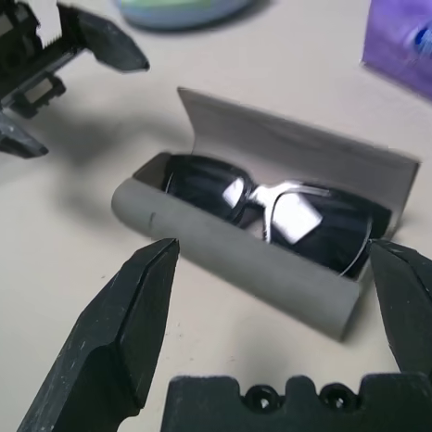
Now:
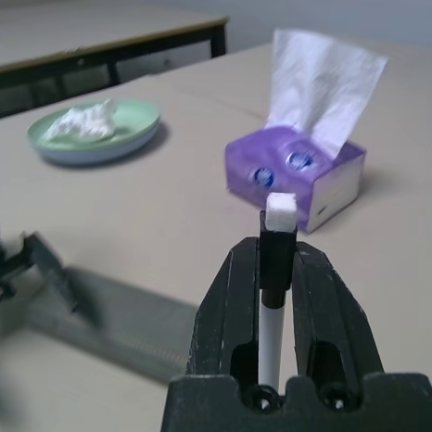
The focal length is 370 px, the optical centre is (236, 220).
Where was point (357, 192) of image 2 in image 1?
out of view
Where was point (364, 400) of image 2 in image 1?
on the gripper
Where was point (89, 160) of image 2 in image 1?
[179, 23]
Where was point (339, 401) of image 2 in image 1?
on the gripper
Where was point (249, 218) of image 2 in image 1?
[391, 104]
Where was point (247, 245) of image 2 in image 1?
on the gripper
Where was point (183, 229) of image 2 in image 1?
[302, 113]
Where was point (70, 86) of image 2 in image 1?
out of view
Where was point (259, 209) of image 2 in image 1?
[408, 92]
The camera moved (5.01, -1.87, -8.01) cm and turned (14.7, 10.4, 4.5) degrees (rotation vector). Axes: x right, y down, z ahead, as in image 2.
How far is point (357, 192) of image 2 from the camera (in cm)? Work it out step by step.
In image 1: out of view, so can't triangulate
Depth ~ 41.9 cm
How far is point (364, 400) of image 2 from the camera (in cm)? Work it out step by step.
In image 1: it moves with the camera, so can't triangulate
Depth ~ 6.2 cm
